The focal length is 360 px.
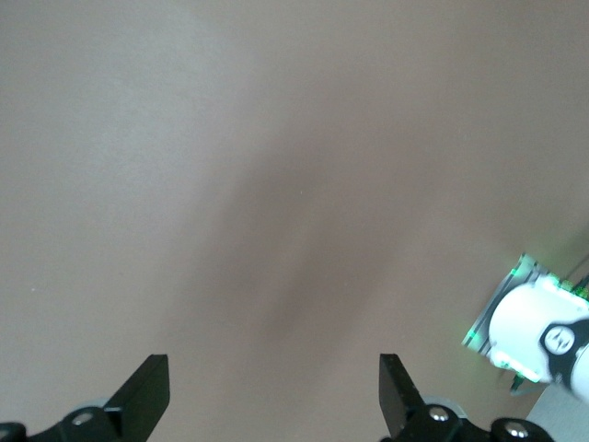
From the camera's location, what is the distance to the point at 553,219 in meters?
0.622

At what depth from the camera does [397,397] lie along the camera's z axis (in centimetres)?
12.0

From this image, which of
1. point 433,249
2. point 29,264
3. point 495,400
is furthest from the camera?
point 495,400

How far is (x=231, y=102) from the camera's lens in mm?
442

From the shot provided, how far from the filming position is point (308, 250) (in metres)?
0.513

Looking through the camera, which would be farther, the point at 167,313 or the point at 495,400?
the point at 495,400

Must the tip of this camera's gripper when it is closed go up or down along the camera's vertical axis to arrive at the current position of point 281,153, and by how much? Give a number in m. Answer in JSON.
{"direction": "up", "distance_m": 0.157}

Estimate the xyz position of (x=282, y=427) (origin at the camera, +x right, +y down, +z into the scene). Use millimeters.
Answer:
(-23, 325, 569)

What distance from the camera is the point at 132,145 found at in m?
0.423

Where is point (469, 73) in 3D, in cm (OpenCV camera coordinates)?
(25.3, -22.3, 51.9)

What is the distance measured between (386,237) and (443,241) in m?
0.102

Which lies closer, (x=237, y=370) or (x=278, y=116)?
(x=278, y=116)

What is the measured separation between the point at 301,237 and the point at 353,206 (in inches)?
3.48

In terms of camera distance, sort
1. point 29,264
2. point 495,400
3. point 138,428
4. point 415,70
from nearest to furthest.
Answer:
point 138,428 → point 29,264 → point 415,70 → point 495,400

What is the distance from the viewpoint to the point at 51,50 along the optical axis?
0.382m

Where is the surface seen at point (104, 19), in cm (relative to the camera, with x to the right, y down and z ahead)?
(-21.2, -22.5, 38.8)

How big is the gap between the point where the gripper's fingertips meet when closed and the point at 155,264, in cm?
34.4

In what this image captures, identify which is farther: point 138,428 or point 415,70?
point 415,70

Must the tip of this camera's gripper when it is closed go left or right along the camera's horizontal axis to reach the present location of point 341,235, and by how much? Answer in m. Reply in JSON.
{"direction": "right", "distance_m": 0.075}

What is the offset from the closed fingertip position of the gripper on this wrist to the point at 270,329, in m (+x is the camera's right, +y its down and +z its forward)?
(-0.030, 0.091, 0.360)

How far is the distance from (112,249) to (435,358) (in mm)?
545

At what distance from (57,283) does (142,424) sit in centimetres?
39.1

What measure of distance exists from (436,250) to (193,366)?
1.346ft

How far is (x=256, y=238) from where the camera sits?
0.489m

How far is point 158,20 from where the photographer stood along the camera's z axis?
40.2cm

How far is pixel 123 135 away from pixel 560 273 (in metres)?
0.757

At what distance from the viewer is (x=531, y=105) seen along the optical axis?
0.559 metres
